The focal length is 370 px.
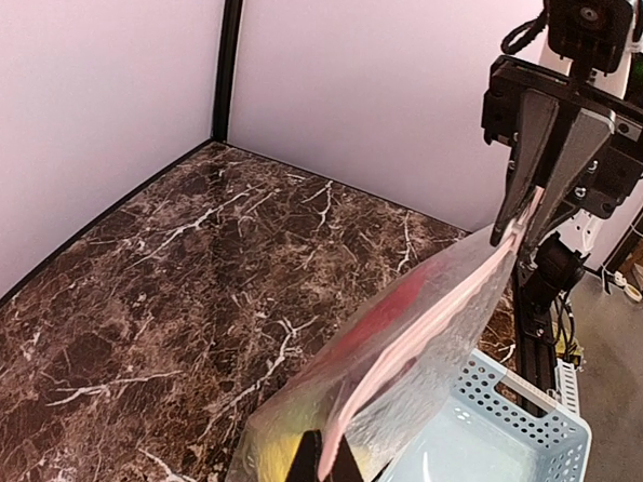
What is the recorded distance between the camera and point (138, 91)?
557mm

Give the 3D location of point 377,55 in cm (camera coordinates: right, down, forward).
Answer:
(11.2, -36.5, 66.5)

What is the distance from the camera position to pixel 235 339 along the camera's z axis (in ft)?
1.445

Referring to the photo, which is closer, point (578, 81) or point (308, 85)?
point (578, 81)

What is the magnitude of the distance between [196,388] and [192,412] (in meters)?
0.030

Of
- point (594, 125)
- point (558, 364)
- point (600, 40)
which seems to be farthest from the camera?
point (558, 364)

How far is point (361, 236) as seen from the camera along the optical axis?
2.144 feet

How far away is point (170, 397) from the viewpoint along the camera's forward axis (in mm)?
362

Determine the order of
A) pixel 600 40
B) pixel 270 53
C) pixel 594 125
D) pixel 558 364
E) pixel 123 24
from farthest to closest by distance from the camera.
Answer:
1. pixel 270 53
2. pixel 558 364
3. pixel 123 24
4. pixel 594 125
5. pixel 600 40

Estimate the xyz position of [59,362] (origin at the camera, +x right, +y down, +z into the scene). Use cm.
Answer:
(-31.2, 14.4, 34.9)

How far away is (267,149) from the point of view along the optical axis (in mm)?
873

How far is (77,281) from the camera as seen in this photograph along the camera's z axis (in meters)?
0.444

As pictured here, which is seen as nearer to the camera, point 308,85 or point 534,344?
point 534,344

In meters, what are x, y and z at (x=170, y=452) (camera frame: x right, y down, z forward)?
(-0.154, 0.215, 0.314)

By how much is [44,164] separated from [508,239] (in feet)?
1.834

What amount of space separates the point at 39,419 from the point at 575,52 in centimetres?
53.5

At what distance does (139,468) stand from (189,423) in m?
0.076

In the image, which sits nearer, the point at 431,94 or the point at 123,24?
the point at 123,24

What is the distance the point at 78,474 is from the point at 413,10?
0.853 m

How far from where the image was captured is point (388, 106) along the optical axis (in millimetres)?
715

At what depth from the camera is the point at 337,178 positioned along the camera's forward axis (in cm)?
84.5

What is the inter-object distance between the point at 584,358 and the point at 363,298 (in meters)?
0.421

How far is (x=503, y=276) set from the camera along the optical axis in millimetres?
151
